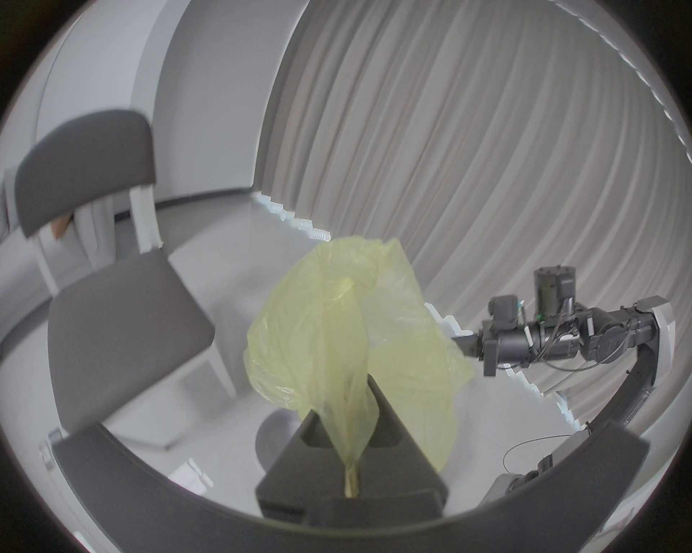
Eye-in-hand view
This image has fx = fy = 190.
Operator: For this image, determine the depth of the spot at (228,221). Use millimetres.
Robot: 1324 millimeters.
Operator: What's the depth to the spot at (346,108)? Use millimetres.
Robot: 1056 millimeters.
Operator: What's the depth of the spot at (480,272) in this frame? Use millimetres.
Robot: 1005 millimeters.
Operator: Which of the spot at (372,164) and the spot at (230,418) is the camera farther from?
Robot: The spot at (372,164).
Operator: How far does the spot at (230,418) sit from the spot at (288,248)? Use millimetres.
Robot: 1104 millimeters.
